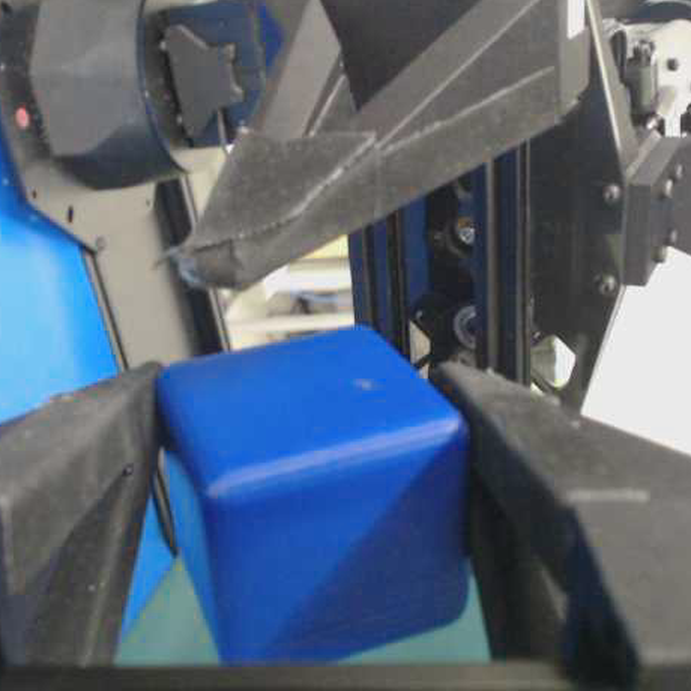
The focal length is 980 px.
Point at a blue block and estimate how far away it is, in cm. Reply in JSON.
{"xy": [319, 457], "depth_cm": 12.6}
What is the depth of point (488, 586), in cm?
12.7
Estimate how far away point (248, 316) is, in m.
2.069
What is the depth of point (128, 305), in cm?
69.6
